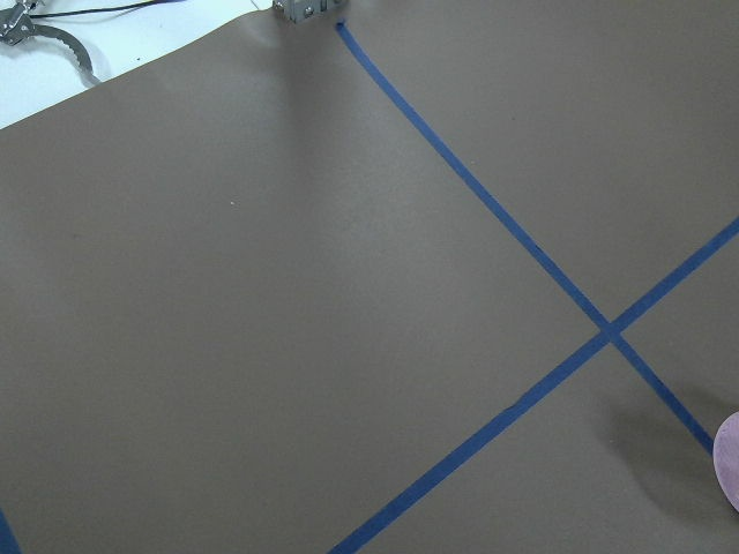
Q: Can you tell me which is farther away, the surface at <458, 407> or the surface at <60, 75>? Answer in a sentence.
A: Comparing the surface at <60, 75> and the surface at <458, 407>, the more distant object is the surface at <60, 75>.
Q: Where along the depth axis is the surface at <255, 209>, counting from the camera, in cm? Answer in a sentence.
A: In this image, the depth of the surface at <255, 209> is roughly 41.3 cm.
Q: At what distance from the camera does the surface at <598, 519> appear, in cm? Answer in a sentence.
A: The surface at <598, 519> has a depth from the camera of 35.2 cm.
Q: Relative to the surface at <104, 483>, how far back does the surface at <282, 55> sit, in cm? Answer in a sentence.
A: The front-to-back separation from the surface at <104, 483> back to the surface at <282, 55> is 13.6 cm.
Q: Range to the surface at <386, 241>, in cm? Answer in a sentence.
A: The camera is separated from the surface at <386, 241> by 41.3 cm.
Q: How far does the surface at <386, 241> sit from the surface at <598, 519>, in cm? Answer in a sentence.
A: The estimated distance from the surface at <386, 241> to the surface at <598, 519> is 24.1 cm.
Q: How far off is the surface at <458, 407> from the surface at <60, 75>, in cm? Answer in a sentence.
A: Between the surface at <60, 75> and the surface at <458, 407>, the distance is 52.3 cm.
